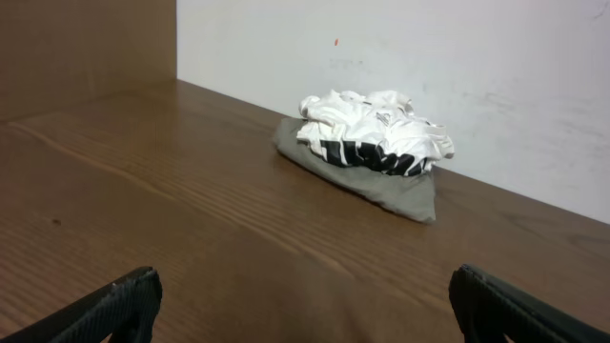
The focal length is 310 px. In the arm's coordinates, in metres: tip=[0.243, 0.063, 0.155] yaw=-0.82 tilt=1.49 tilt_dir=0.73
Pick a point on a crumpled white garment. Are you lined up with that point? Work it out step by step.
Crumpled white garment: pixel (371, 129)
Spot straight below the gripper: below the picture
Error right in the picture ≈ 0.109 m
Error up in the picture ≈ 0.344 m
Picture right, in the arm's axes = (cos(yaw), sin(yaw)) = (cos(-0.82), sin(-0.82)) = (0.682, -0.731)
Picture up, in the arm's axes = (-sin(yaw), cos(yaw)) = (0.731, 0.682)
Move = error right × picture right + error up × picture up = 0.109 × (0.682, -0.731) + 0.344 × (0.731, 0.682) = (0.326, 0.155) m
Target = tip + move = (0.243, 0.063) + (0.326, 0.155) = (0.569, 0.218) m
Distance to move = √(0.326² + 0.155²) = 0.361 m
Lined up (within 0.02 m)? 0.361 ≥ 0.02, so no
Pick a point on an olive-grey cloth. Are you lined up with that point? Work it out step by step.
Olive-grey cloth: pixel (382, 191)
Spot straight below the gripper: below the picture
Error right in the picture ≈ 0.138 m
Error up in the picture ≈ 0.290 m
Picture right, in the arm's axes = (cos(yaw), sin(yaw)) = (cos(-0.82), sin(-0.82)) = (0.682, -0.731)
Picture up, in the arm's axes = (-sin(yaw), cos(yaw)) = (0.731, 0.682)
Move = error right × picture right + error up × picture up = 0.138 × (0.682, -0.731) + 0.290 × (0.731, 0.682) = (0.306, 0.097) m
Target = tip + move = (0.243, 0.063) + (0.306, 0.097) = (0.549, 0.160) m
Distance to move = √(0.306² + 0.097²) = 0.321 m
Lined up (within 0.02 m)? 0.321 ≥ 0.02, so no
